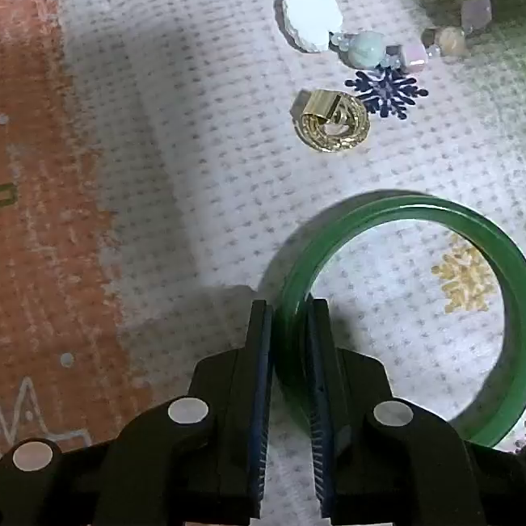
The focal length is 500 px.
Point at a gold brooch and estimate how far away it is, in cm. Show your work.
Pixel: (332, 126)
Edges: (293, 118), (370, 124)
Apparent size = √((370 - 293)² + (124 - 118)²) = 77 px
Physical size ≈ 2.2 cm
Depth = focal length × physical size / apparent size = 500 × 2.2 / 77 = 14.3 cm
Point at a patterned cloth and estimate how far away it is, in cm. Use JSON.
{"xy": [35, 69], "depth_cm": 13.5}
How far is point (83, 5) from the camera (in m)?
0.142
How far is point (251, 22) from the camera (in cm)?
14.4
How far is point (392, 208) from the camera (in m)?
0.130
